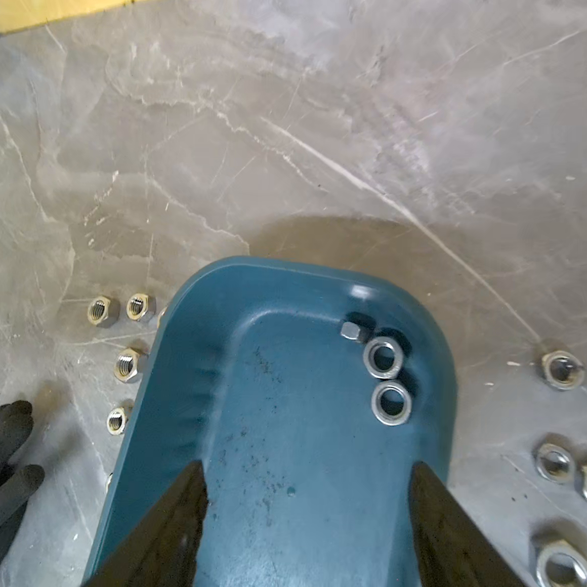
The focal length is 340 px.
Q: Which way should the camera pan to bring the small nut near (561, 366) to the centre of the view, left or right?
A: Right.
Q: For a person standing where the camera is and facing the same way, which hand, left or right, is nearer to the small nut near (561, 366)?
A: Right.
